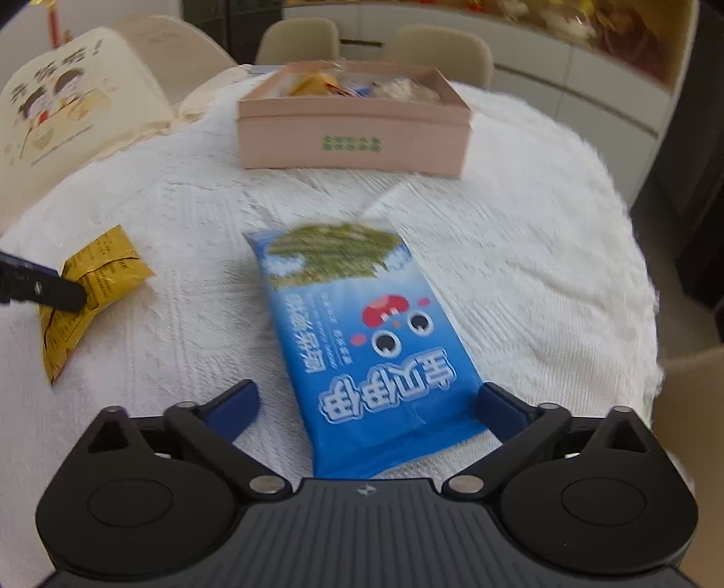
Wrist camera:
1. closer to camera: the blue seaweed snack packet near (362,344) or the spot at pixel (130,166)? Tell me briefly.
Looks like the blue seaweed snack packet near (362,344).
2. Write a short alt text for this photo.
A black robot gripper reaches around a blue snack-style packet on a table covered in white cloth.
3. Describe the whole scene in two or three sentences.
A black gripper reaches over a table covered with a white textured cloth, with a shiny blue packet showing a cartoon face between its fingers. To the left, another dark gripper tip is at a yellow packet, and a pink box holding some items sits further back. Beige chairs and a white cabinet with shelves are in the background.
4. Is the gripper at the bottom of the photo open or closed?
Open, with its fingers apart
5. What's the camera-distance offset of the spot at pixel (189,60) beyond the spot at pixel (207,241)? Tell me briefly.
Around 356 mm, I think.
